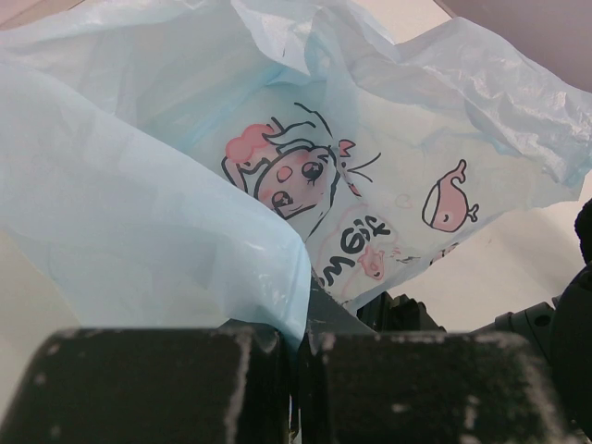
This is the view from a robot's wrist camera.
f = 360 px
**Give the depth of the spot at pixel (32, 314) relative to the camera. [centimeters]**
The camera is 29.1 cm from the spot at pixel (32, 314).

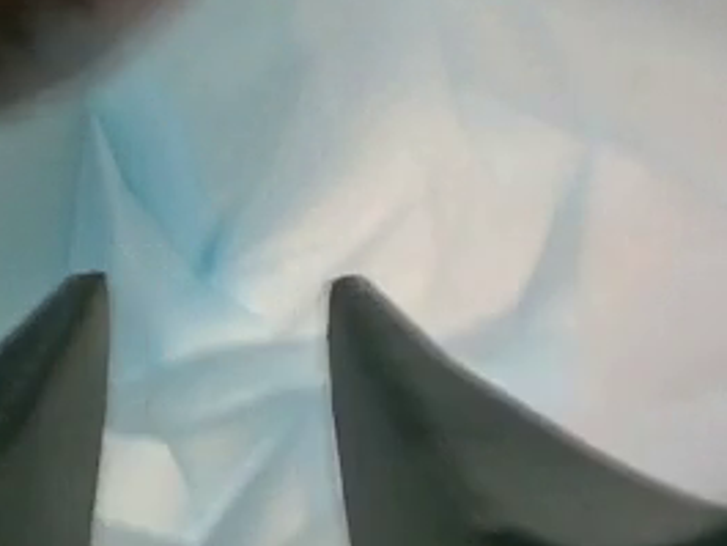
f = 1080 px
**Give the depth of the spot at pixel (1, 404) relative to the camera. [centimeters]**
The camera is 9.4 cm from the spot at pixel (1, 404).

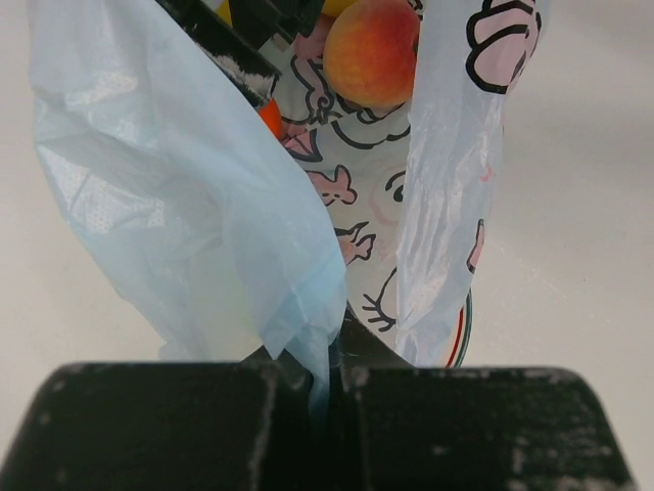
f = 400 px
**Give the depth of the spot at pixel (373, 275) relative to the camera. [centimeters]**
The camera is 29.9 cm from the spot at pixel (373, 275).

